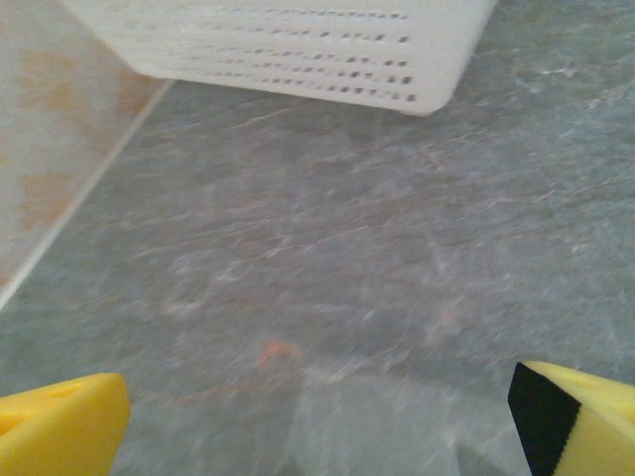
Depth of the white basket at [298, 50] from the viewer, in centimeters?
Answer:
about 23.6cm
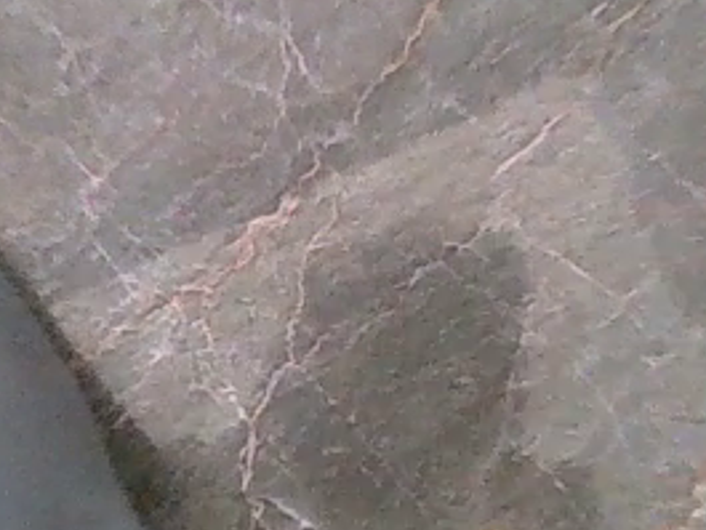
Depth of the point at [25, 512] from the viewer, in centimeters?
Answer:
about 13.9cm
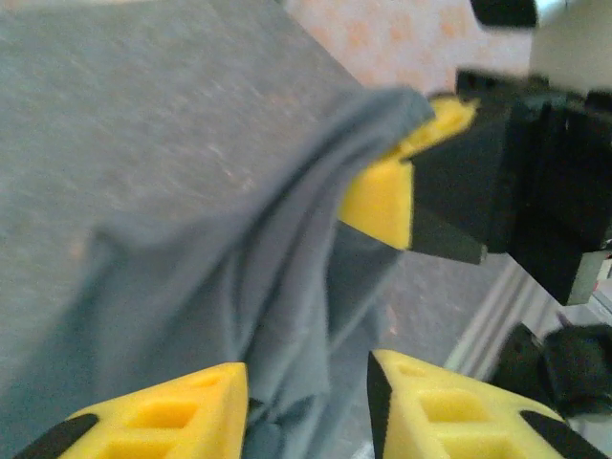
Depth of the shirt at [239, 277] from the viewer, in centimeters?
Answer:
about 16.6cm
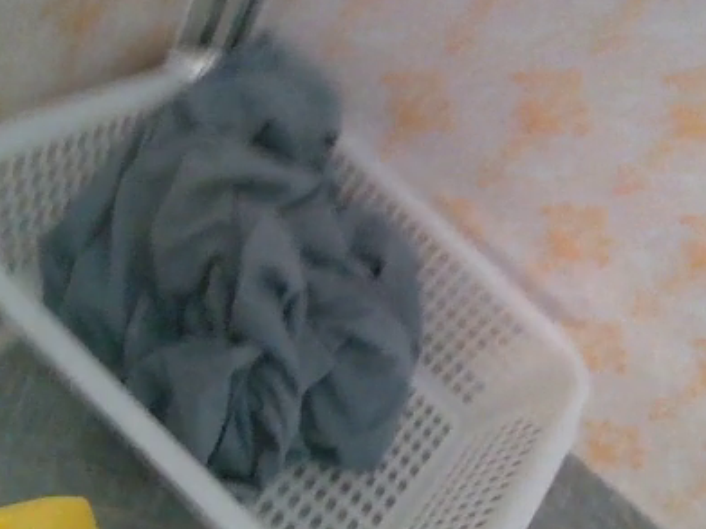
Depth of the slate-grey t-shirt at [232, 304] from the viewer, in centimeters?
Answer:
about 41.5cm
